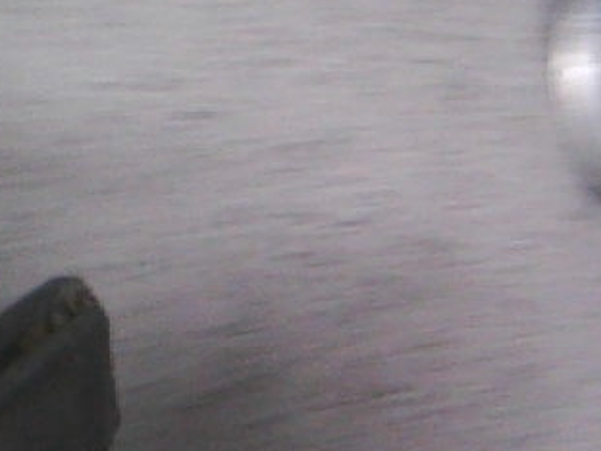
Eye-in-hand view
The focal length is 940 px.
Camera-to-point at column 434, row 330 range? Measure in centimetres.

23.2cm

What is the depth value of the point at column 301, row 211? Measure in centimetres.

22.5cm

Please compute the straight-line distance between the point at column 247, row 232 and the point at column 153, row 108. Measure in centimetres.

3.5cm

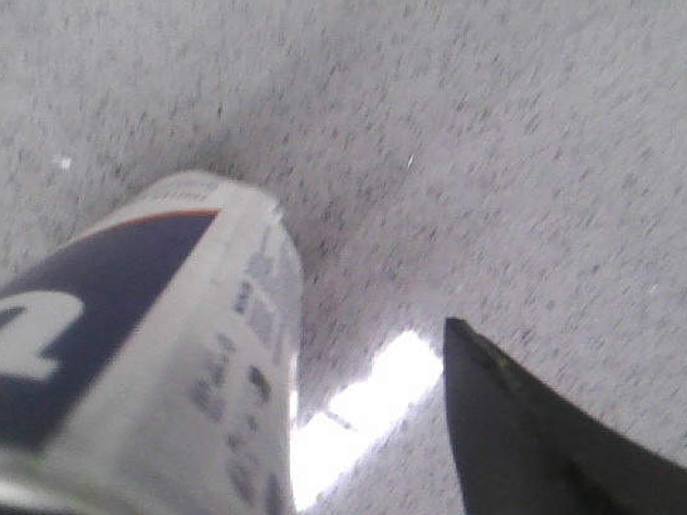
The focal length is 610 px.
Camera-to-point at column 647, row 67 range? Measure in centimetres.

29.7cm

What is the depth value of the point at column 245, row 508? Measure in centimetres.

10.4cm

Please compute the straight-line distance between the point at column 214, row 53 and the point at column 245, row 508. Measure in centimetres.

22.7cm

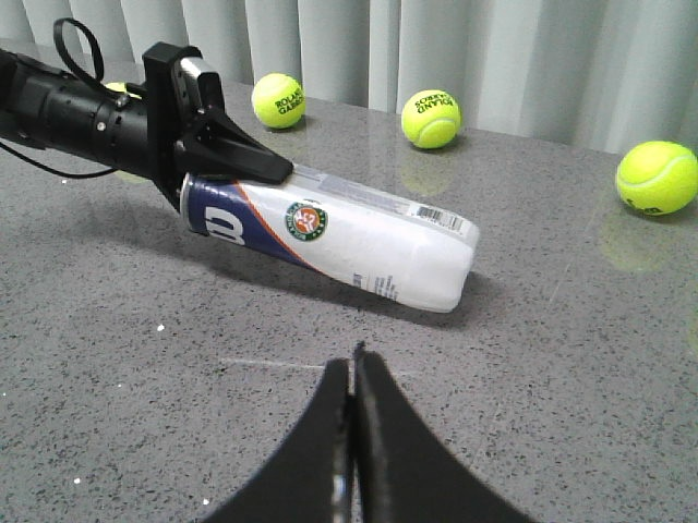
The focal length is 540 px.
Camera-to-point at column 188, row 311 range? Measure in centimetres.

40.3cm

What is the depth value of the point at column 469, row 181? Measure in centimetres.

57.0cm

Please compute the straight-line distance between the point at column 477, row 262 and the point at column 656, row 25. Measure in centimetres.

33.4cm

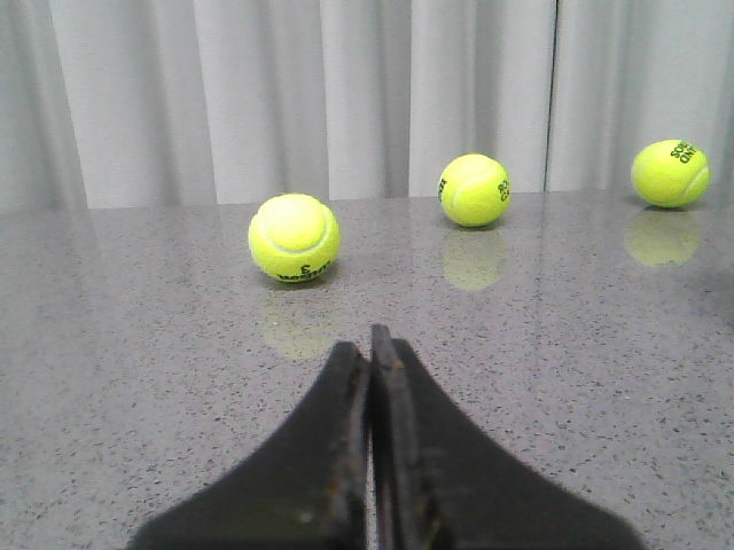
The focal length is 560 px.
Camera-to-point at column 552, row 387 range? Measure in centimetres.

29.1cm

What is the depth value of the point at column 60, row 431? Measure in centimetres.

28.2cm

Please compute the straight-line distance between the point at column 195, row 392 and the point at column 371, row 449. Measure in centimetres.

21.2cm

